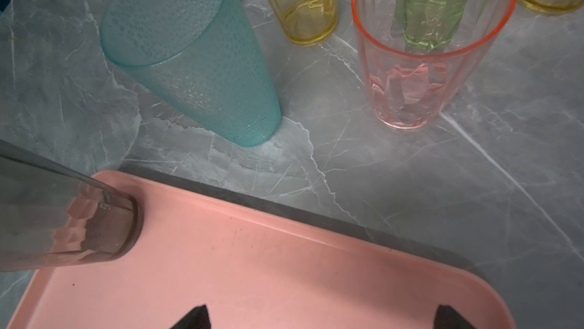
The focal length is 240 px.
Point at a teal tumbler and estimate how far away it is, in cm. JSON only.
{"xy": [177, 35], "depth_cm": 17.0}
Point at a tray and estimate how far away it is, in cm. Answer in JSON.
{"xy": [321, 303], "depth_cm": 17.8}
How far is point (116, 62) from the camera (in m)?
0.127
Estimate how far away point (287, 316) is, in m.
0.180
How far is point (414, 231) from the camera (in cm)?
18.3
